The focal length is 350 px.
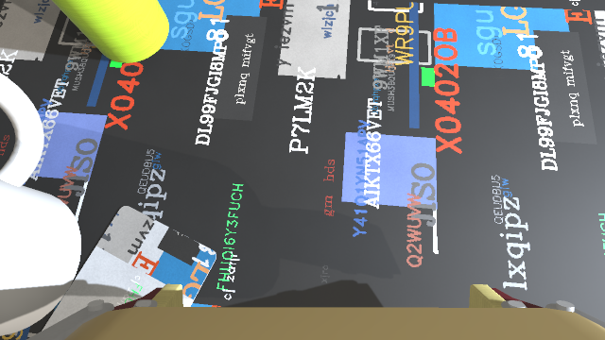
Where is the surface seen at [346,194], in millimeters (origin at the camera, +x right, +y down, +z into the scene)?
(21, 12, 167)

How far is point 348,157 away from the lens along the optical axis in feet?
0.565

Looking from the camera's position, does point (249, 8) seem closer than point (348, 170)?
No

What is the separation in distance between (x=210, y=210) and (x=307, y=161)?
0.173 ft

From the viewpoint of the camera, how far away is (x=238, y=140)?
177mm

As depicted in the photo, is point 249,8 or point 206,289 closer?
point 206,289

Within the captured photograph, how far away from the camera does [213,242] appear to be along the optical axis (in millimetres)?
162

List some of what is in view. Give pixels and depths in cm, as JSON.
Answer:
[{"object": "card", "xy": [136, 264], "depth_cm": 16.0}]

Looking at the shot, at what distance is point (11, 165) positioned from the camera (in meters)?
0.146

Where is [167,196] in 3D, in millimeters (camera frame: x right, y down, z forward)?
(-66, 13, 170)

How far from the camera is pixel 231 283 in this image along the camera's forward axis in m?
0.157

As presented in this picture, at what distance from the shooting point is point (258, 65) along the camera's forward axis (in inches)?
7.47

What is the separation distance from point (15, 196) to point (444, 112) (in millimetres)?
195

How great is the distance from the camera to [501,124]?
174 mm

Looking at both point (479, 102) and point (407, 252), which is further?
point (479, 102)

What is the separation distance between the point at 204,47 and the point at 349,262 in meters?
0.139

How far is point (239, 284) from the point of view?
0.513ft

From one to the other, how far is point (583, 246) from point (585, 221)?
0.038ft
